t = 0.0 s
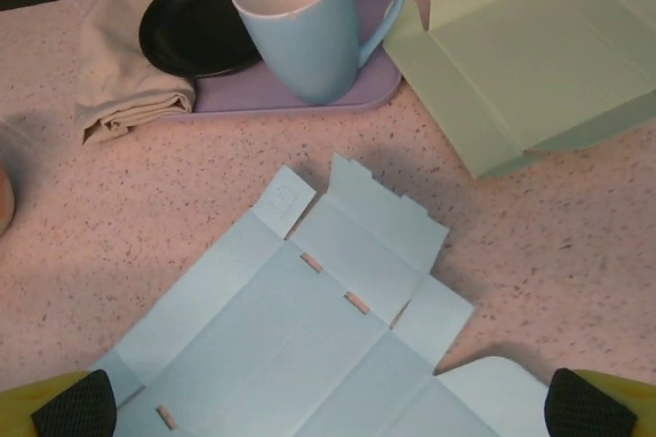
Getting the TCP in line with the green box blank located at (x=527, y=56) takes 0.155m right and 0.038m up.
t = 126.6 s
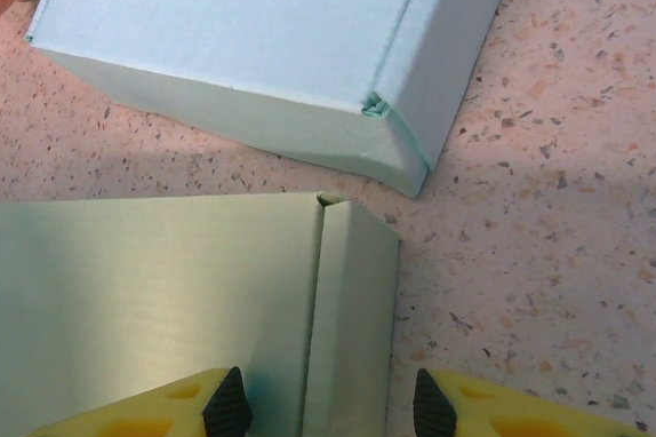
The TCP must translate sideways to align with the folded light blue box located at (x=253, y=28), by 0.019m left.
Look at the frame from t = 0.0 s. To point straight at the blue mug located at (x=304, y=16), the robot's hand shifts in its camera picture up.
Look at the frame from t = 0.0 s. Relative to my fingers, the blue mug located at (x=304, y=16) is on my left.
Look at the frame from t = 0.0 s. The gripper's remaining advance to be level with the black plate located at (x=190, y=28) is 0.411m.
